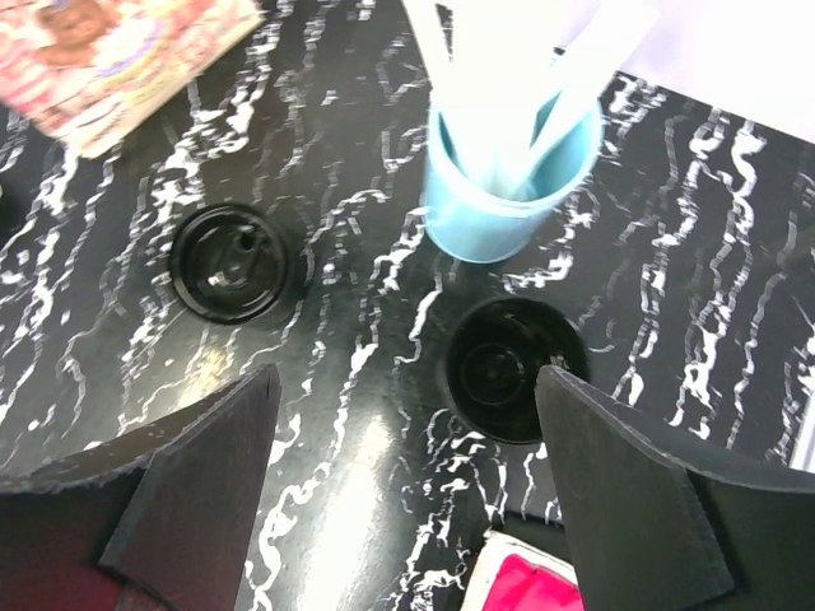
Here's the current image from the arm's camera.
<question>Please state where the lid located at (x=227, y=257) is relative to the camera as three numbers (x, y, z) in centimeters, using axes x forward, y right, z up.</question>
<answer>(37.5, -14.0, 4.0)</answer>
